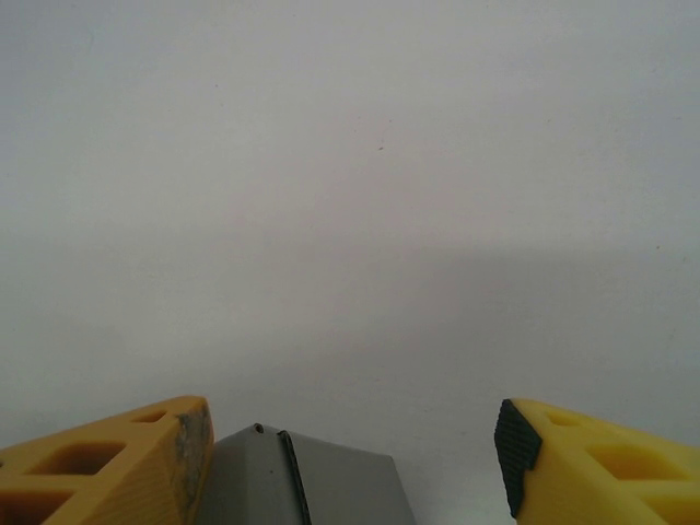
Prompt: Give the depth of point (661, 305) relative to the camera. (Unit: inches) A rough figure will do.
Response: I'd say 7 inches.

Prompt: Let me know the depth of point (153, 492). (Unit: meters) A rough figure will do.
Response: The depth is 0.07 meters.

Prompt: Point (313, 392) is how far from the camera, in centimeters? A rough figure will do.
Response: Looks like 20 centimeters.

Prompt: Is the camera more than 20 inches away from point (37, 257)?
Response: no

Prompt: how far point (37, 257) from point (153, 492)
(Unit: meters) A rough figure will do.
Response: Looks like 0.31 meters.

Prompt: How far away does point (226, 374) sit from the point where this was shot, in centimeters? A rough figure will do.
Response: That's 22 centimeters.

